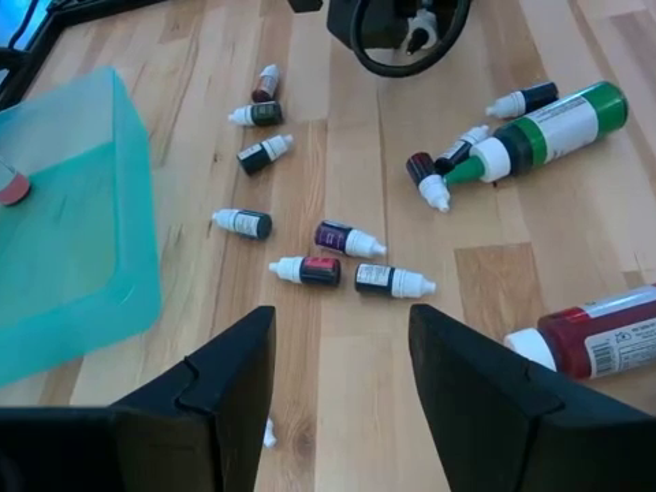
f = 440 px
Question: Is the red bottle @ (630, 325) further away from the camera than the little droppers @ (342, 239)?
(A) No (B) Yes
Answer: A

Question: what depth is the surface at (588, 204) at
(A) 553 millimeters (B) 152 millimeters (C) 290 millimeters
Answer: C

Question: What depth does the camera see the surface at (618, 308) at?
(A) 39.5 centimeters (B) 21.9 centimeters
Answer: B

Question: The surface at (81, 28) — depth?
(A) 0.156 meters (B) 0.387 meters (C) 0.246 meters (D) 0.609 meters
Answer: D

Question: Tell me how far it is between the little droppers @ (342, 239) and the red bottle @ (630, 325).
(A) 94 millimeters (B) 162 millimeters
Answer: B

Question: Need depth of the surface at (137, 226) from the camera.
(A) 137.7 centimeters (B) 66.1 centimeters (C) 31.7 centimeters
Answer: C

